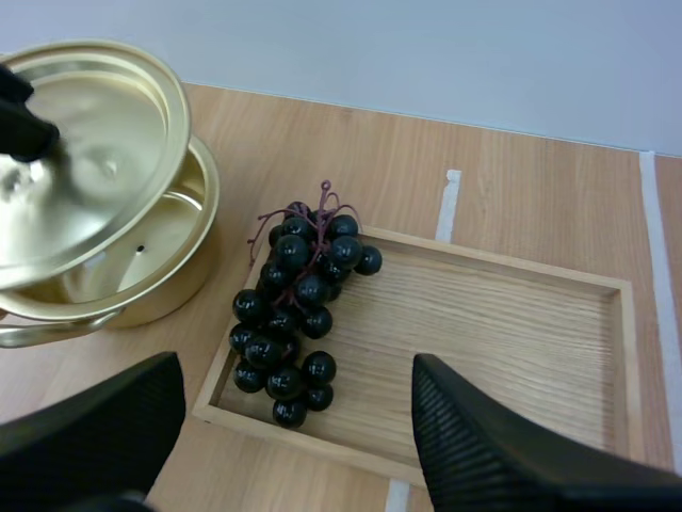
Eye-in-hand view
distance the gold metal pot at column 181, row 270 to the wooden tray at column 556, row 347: 26 cm
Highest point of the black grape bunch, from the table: 7 cm
